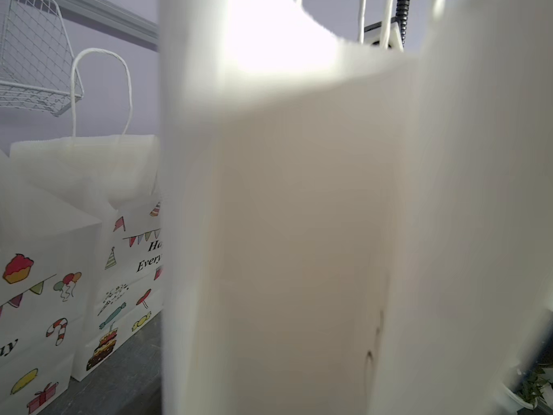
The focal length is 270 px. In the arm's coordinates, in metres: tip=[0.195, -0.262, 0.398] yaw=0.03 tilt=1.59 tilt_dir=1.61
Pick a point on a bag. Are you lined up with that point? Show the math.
Bag: at (4, 261)
Spot straight below the gripper: below the image
Gap right in the image ≈ -0.188 m
Gap up in the image ≈ 0.110 m
Image right, in the arm's axes = (cos(yaw), sin(yaw)) = (cos(0.03), sin(0.03)) = (1.000, 0.030)
Image up, in the arm's axes = (-sin(yaw), cos(yaw)) = (-0.030, 1.000)
Move = gap right · image right + gap up · image up = -0.188 · (1.000, 0.030) + 0.110 · (-0.030, 1.000) = (-0.191, 0.104) m
Target = tip + move = (0.195, -0.262) + (-0.191, 0.104) = (0.004, -0.158) m
Distance to move = √((-0.191)² + 0.104²) = 0.217 m
Lined up (within 0.02 m)? 0.217 ≥ 0.02, so no
